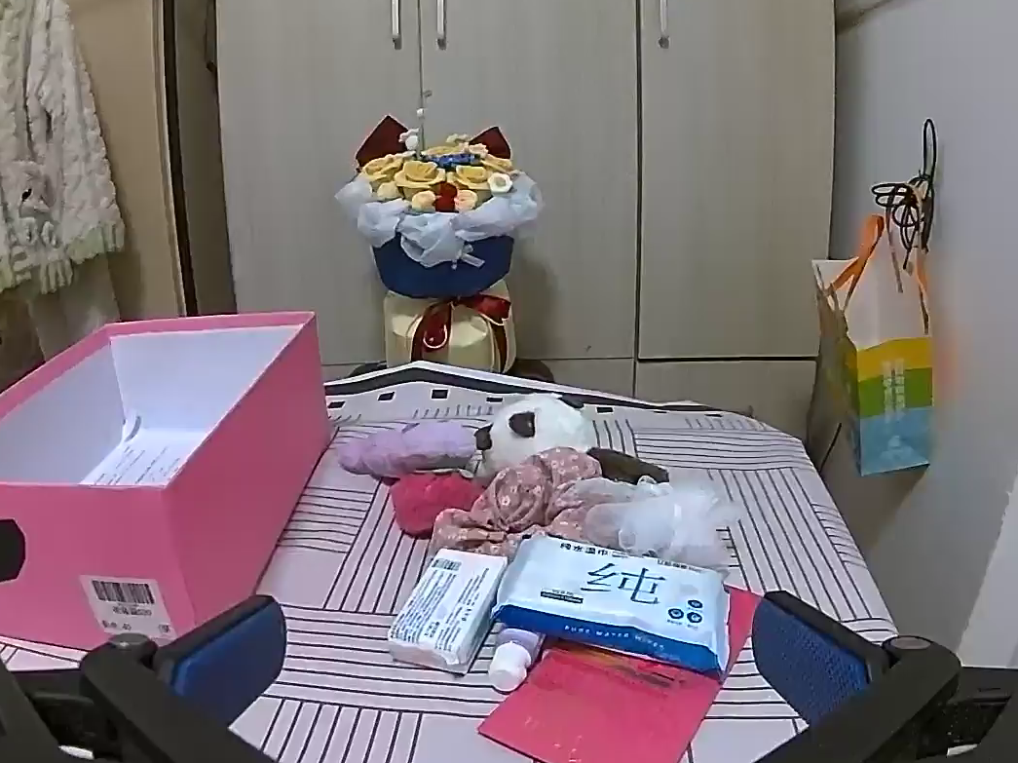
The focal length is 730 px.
With the gripper opened to 2 centimeters, will the small white packet fit between the fingers?
Answer:
No.
In this picture, how far from the camera is the wipes pack?
Answer:
36.6 centimeters.
depth check: the small white packet vs the floral cloth, which is farther
Answer:
The floral cloth.
At what distance from the camera does the open pink box appear?
Answer:
35.8 centimeters.
checking depth order, the bouquet or the white panda toy nearer the camera?
Answer:
The white panda toy.
Please tell me the depth of the red envelope as seen from the camera.
Answer:
32.5 centimeters.
